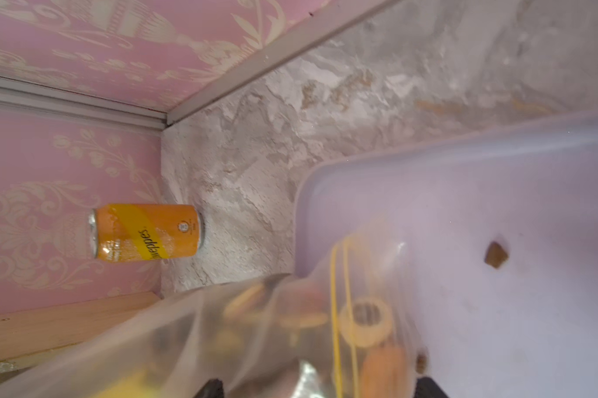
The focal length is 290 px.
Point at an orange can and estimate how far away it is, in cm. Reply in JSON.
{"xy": [137, 231], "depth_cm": 33.5}
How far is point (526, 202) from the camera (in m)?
0.120
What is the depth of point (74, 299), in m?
0.528
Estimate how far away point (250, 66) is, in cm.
31.2
